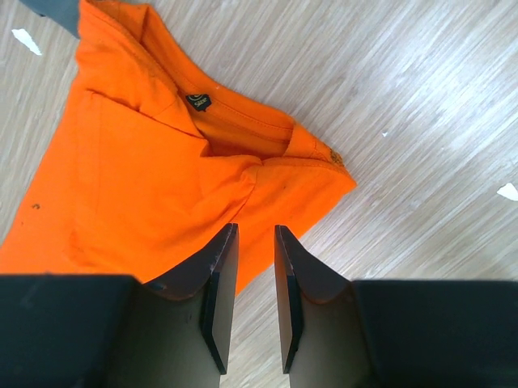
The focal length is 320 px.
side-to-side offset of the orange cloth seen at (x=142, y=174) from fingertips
It comes to 9.2 cm left.

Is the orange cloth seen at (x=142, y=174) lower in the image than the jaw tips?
No.

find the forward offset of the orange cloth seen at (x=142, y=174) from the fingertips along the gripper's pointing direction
Estimated 9.3 cm.

